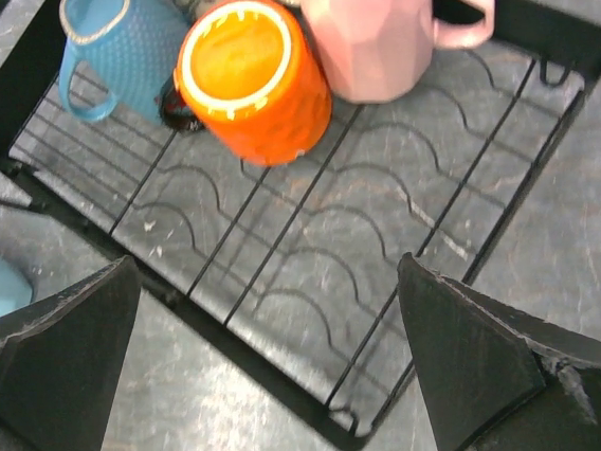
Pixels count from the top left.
Q1. Distance from camera to the surface at (114, 269): does it exceed 8in? Answer yes or no.
A1. no

Q2. closest to cam between the surface at (378, 386) and the surface at (211, 49)? Answer in a sentence.
A2. The surface at (378, 386) and the surface at (211, 49) differ in depth, and the closer of them is the surface at (211, 49).

Q3. what's the real distance the surface at (211, 49) to the surface at (348, 259)
Answer in a sentence.
A3. The segment joining the surface at (211, 49) and the surface at (348, 259) has a length of 6.9in.

Q4. The surface at (342, 150) — depth? Answer in a sentence.
A4. From the lens, the surface at (342, 150) is about 14.1in away.

Q5. Between the surface at (369, 239) and the surface at (8, 397), which is further from where the shot was taken? Answer in a sentence.
A5. Out of the surface at (8, 397) and the surface at (369, 239), the one further from the camera is the surface at (369, 239).

Q6. Can you tell how far the surface at (348, 259) is from the camera? Answer in a sentence.
A6. The surface at (348, 259) has a depth from the camera of 13.5in.

